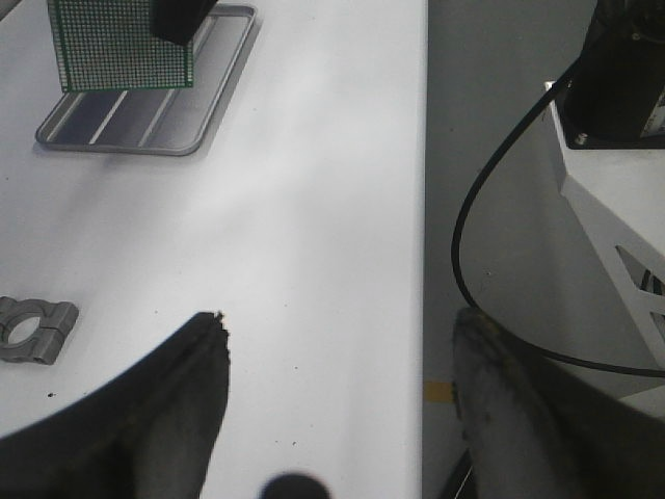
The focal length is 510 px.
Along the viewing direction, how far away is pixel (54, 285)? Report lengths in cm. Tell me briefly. In camera coordinates, pixel (54, 285) has a depth of 34.8 cm.
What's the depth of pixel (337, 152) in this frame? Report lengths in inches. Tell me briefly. The estimated depth of pixel (337, 152) from the camera is 16.3 in.
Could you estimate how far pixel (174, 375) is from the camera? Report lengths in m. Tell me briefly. Pixel (174, 375) sits 0.088 m from the camera.
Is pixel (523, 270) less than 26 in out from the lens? No
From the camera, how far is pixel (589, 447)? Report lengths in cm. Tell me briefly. The z-distance from the camera to pixel (589, 447) is 6.7 cm.
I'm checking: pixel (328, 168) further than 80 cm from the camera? No
